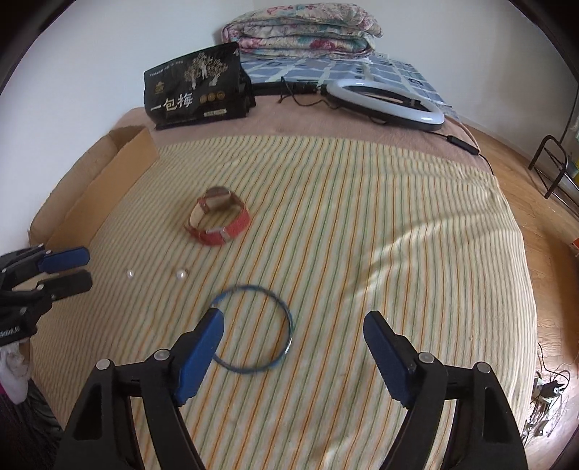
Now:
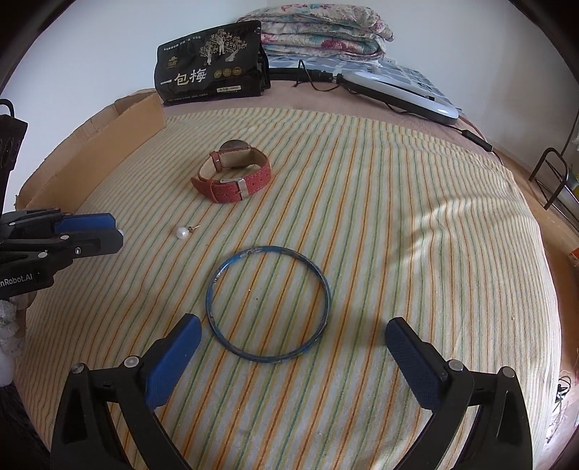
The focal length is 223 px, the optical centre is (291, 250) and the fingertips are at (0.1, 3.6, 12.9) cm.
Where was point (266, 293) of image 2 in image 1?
[245, 322]
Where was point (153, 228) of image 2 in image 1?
[158, 268]
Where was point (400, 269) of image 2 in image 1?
[354, 301]
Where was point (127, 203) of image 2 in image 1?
[132, 245]
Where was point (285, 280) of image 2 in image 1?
[260, 312]
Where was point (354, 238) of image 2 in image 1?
[316, 275]
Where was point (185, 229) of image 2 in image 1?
[182, 271]
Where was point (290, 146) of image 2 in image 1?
[267, 182]
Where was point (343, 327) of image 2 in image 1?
[302, 349]
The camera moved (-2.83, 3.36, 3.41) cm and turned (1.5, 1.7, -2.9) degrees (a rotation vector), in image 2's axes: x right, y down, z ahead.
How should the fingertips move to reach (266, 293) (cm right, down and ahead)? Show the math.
In image 1: (245, 322)
Lens distortion: too large to triangulate
Estimated depth ~ 12.5 cm
Right of the camera = (x - centre x) * depth / focal length = (266 - 291) * 12.5 / 223 = -1.4 cm
Down from the camera = (y - centre y) * depth / focal length = (293 - 250) * 12.5 / 223 = 2.4 cm
From the fingertips = (right, down, depth) - fingertips = (-1.4, 2.4, 12.5) - (0.1, 3.6, 12.9) = (-1.5, -1.2, -0.4) cm
Would the fingertips close on that exact spot? maybe
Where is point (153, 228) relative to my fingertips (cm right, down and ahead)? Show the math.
In image 1: (158, 268)
Lens distortion: too large to triangulate
Estimated depth ~ 15.2 cm
Right of the camera ~ -10.9 cm
Down from the camera ~ -1.8 cm
From the fingertips = (right, down, depth) - fingertips = (-10.9, -1.8, 15.2) - (0.1, 3.6, 12.9) = (-11.0, -5.4, 2.3) cm
Would the fingertips close on that exact spot? no
